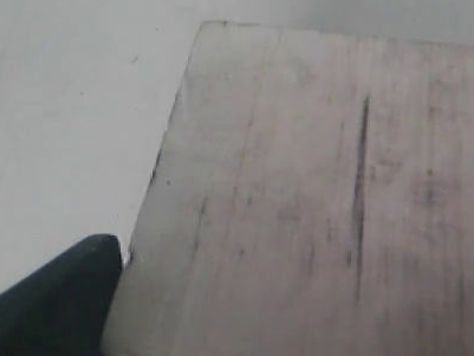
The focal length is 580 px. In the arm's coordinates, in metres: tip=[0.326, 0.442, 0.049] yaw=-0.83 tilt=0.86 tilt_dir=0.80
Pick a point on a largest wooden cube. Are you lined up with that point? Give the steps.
Largest wooden cube: pixel (338, 198)
Going straight down, the gripper lands at: (322, 269)
Gap right in the picture ≈ 0.003 m
Gap up in the picture ≈ 0.014 m
Picture right, in the arm's axes = (cos(yaw), sin(yaw)) = (cos(-0.83), sin(-0.83)) = (0.675, -0.738)
Picture up, in the arm's axes = (-sin(yaw), cos(yaw)) = (0.738, 0.675)
Move = gap right × picture right + gap up × picture up = 0.003 × (0.675, -0.738) + 0.014 × (0.738, 0.675) = (0.012, 0.007) m
Target = tip + move = (0.326, 0.442) + (0.012, 0.007) = (0.338, 0.449) m
Distance to move = √(0.012² + 0.007²) = 0.014 m
Lined up (within 0.02 m)? 0.014 < 0.02, so yes
